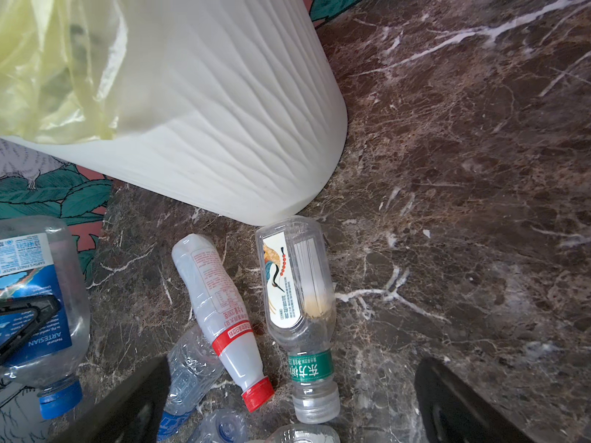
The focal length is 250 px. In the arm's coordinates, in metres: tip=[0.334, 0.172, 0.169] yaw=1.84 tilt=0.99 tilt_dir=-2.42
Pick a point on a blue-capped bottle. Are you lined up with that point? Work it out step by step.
Blue-capped bottle: at (15, 261)
Going straight down, the gripper lands at: (391, 353)
Error right in the picture ~ -0.260 m
Error up in the picture ~ 0.065 m
Picture right, in the arm's axes = (cos(yaw), sin(yaw)) = (cos(1.84), sin(1.84)) = (-0.266, 0.964)
Picture up, in the arm's axes = (-sin(yaw), cos(yaw)) = (-0.964, -0.266)
Move = error right * picture right + error up * picture up = -0.260 * (-0.266, 0.964) + 0.065 * (-0.964, -0.266) = (0.007, -0.268) m
Target = tip + move = (0.334, 0.172) + (0.007, -0.268) = (0.341, -0.096) m
Length of the move = sqrt(0.007**2 + (-0.268)**2) = 0.268 m
Lined up (within 0.02 m)? 0.268 >= 0.02, so no
